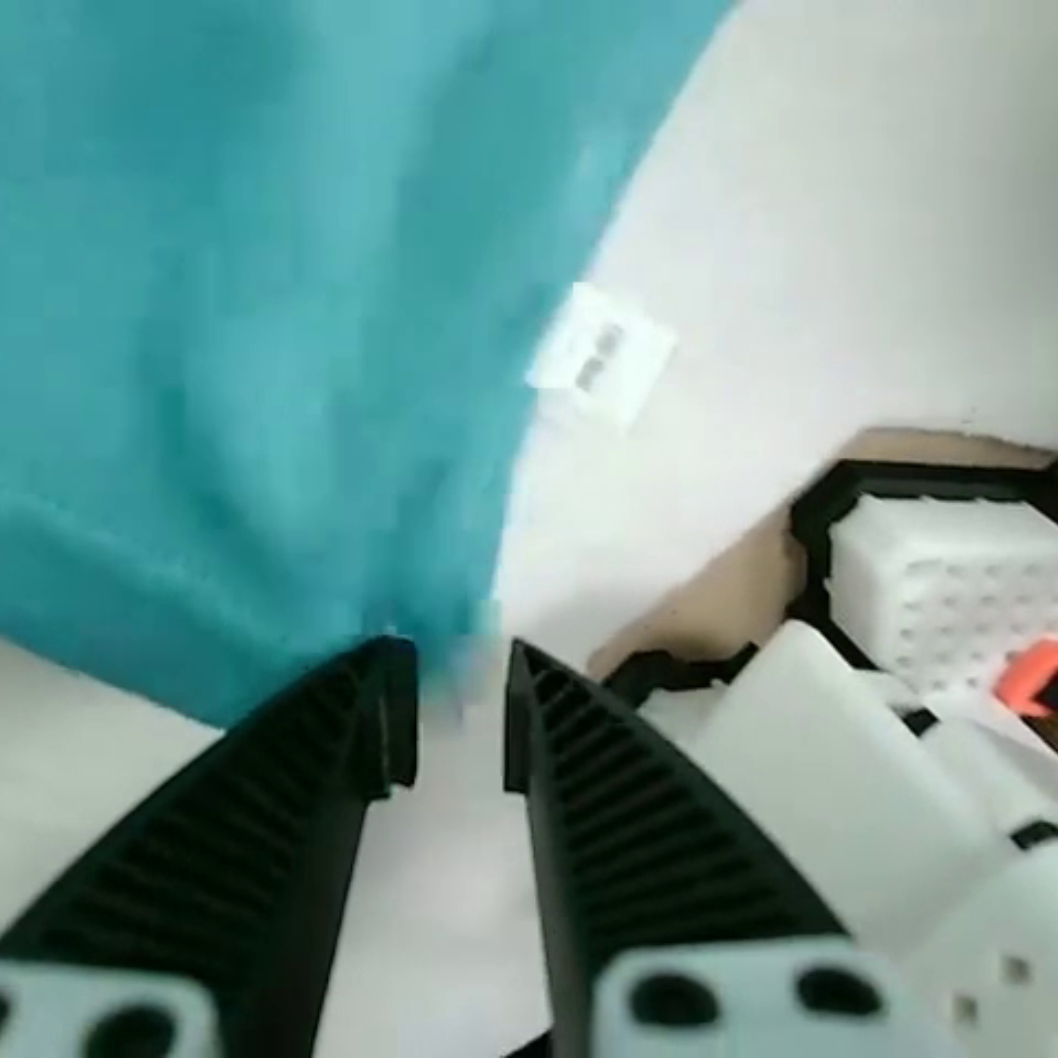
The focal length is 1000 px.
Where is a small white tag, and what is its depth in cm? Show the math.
Pixel: (602, 358)
Endpoints: (578, 406), (627, 307)
Size in pixels = √((627 - 578)² + (406 - 307)²) = 110 px
Real size ≈ 1.7 cm
Distance from the camera = focal length · real size / size in pixels = 1000 · 1.7 / 110 = 15.5 cm
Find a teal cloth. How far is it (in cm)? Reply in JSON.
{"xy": [155, 298], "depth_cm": 12.3}
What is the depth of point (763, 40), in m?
0.131
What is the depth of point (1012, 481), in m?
0.203
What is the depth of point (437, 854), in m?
0.216
